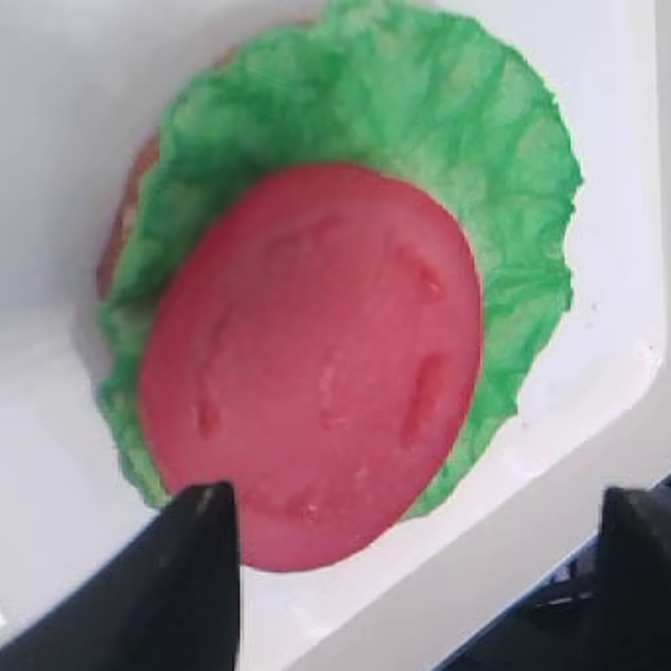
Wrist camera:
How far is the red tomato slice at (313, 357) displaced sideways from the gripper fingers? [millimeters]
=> left by 18 mm
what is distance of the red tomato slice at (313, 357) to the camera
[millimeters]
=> ~170 mm
